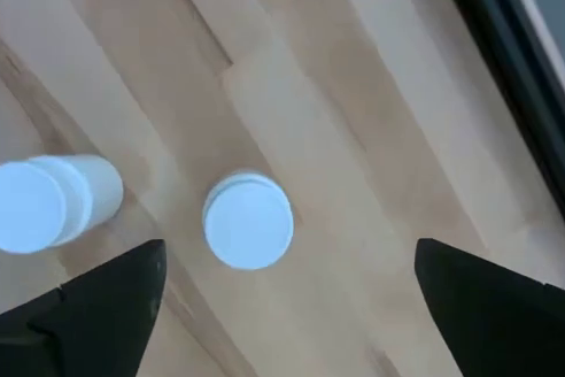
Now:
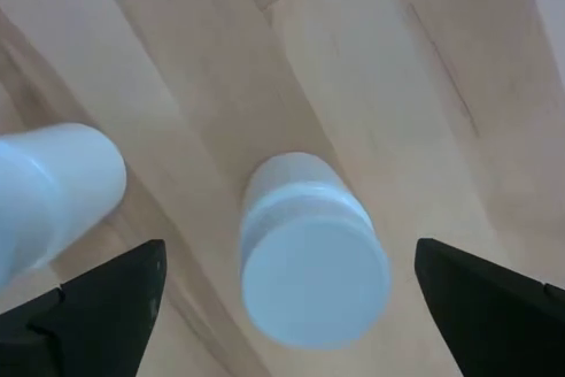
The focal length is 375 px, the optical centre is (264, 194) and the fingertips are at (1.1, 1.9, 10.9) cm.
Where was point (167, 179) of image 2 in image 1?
[153, 193]
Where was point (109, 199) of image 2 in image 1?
[113, 204]
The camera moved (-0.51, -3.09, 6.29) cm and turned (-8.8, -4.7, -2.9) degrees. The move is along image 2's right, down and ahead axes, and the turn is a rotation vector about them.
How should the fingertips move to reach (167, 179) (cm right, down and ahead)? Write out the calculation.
Match in image 1: (153, 193)
Lens distortion: small
Without the rotation = (153, 193) rotated by (8.8, 4.7, 2.9) degrees = (186, 131)
Disparity in y = 131 - 179 = -48 px
Pixels from centre = 131 - 194 = -63 px
Depth = (focal length × move down - pixels from centre × move ahead) / disparity = (375 × (-3.09) - (-63) × 6.29) / (-48) = (-1158.75 - (-396.27)) / (-48) = -762.48 / (-48) = 15.9 cm
Right of the camera = (x - centre x) × depth / focal length = (167 - 264) × 15.9 / 375 = -4.1 cm
Down from the camera = (y - centre y) × depth / focal length = (179 - 194) × 15.9 / 375 = -0.6 cm
From the fingertips = (right, down, depth) - fingertips = (-4.1, -0.6, 15.9) - (1.1, 1.9, 10.9) = (-5.2, -2.5, 5.0) cm
Between the fingers? no
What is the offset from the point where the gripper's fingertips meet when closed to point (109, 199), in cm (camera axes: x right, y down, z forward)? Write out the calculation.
Match in image 1: (113, 204)
Lens distortion: small
Without the rotation = (113, 204) rotated by (8.8, 4.7, 2.9) degrees = (148, 140)
Disparity in y = 140 - 199 = -59 px
Pixels from centre = 140 - 194 = -54 px
Depth = (focal length × move down - pixels from centre × move ahead) / disparity = (375 × (-3.09) - (-54) × 6.29) / (-59) = (-1158.75 - (-339.66)) / (-59) = -819.09 / (-59) = 13.9 cm
Right of the camera = (x - centre x) × depth / focal length = (109 - 264) × 13.9 / 375 = -5.7 cm
Down from the camera = (y - centre y) × depth / focal length = (199 - 194) × 13.9 / 375 = 0.2 cm
From the fingertips = (right, down, depth) - fingertips = (-5.7, 0.2, 13.9) - (1.1, 1.9, 10.9) = (-6.8, -1.7, 3.0) cm
Between the fingers? no
